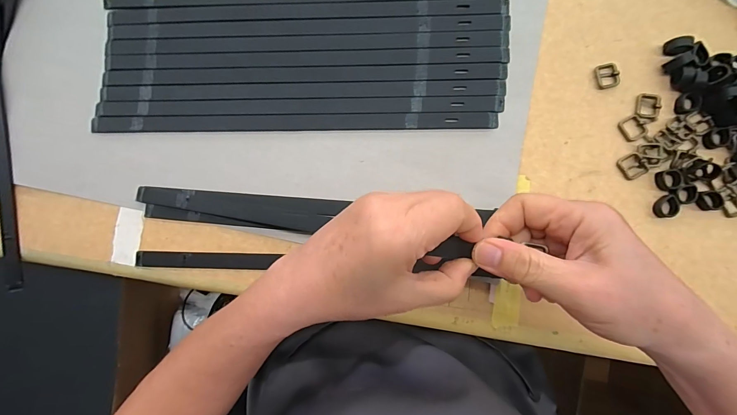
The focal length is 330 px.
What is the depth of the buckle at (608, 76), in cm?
30.7
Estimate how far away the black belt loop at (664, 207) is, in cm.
29.6
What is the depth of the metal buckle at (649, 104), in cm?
30.2
